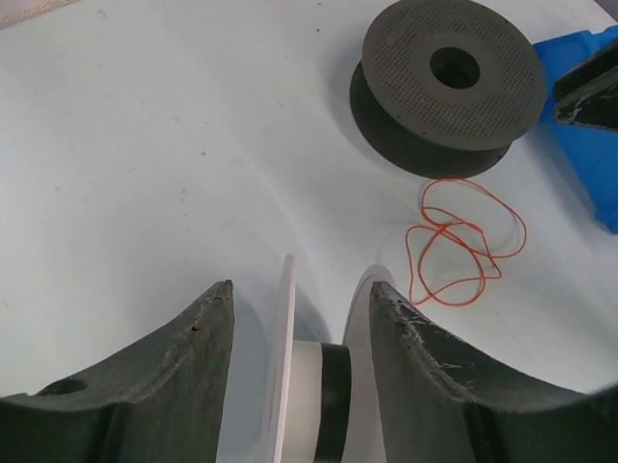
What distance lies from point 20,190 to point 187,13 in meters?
0.279

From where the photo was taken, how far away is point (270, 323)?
0.462 m

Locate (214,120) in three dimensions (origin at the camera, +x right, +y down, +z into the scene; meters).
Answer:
(-0.102, -0.120, 0.536)

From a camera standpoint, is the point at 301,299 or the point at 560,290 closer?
the point at 301,299

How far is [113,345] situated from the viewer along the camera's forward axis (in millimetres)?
437

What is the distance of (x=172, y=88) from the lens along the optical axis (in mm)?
544

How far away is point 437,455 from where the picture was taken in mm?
73

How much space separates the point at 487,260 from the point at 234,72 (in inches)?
13.53

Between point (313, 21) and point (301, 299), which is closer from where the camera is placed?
point (301, 299)

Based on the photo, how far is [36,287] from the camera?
1.466ft

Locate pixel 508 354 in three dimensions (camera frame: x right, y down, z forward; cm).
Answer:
(19.1, 11.8, 48.1)

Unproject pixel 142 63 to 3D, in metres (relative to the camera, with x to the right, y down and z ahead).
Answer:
(-0.186, -0.187, 0.553)

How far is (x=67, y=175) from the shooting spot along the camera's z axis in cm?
49.1

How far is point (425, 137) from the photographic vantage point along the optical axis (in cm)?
48.1

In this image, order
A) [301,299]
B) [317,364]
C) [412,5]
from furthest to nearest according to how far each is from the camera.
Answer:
[412,5] → [301,299] → [317,364]

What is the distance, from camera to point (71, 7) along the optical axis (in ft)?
1.871

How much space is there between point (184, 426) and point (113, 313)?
1.293 feet

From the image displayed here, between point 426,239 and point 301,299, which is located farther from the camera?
point 426,239

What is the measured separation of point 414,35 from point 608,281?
1.085 feet

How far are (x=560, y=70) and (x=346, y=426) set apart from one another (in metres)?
0.445

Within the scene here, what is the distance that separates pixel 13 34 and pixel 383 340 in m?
0.602

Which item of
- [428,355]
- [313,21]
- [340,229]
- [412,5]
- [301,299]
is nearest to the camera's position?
[428,355]

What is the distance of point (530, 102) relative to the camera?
51.3 cm
